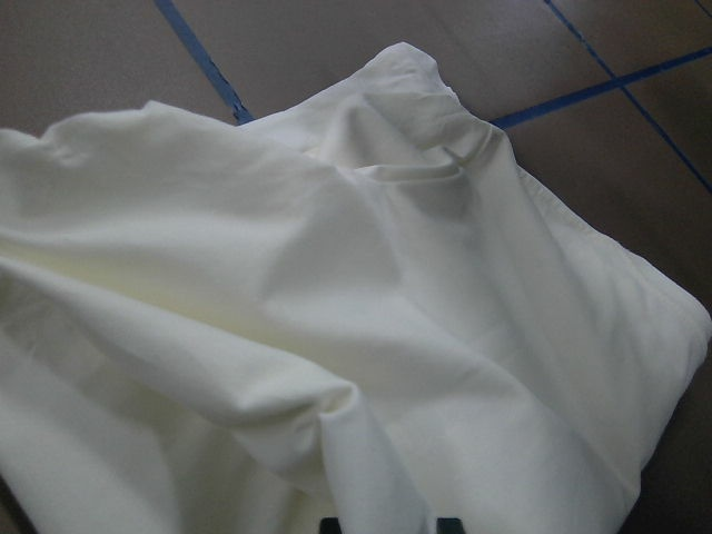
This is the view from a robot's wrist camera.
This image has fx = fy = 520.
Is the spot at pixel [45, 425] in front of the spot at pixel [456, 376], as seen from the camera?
yes
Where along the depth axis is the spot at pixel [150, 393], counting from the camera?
approx. 7.4 inches
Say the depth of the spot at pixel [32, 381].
approx. 6.8 inches
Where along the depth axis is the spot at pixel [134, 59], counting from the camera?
approx. 10.5 inches
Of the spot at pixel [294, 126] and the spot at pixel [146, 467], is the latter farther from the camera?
no
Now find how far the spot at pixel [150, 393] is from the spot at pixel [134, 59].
approx. 6.9 inches
